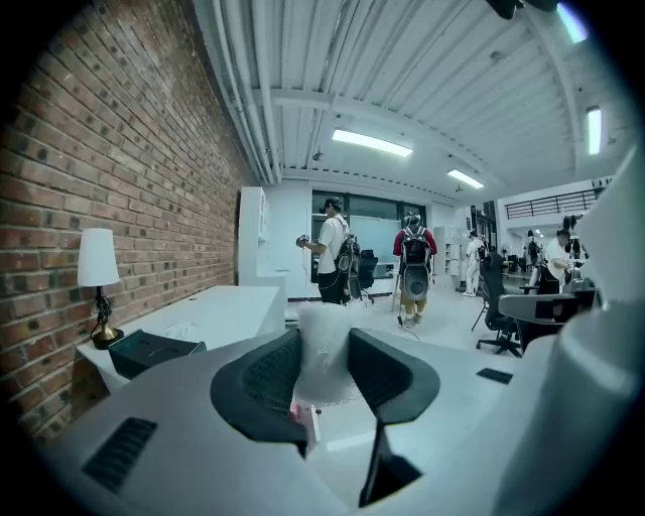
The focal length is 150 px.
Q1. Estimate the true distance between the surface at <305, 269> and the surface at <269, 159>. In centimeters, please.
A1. 247.5

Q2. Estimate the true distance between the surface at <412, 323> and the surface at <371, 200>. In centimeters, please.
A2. 357.2

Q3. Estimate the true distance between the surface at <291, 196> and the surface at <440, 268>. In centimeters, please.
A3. 495.9

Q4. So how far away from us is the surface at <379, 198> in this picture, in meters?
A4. 4.469

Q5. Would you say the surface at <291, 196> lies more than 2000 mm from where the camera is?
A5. Yes

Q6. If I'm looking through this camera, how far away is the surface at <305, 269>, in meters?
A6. 3.593

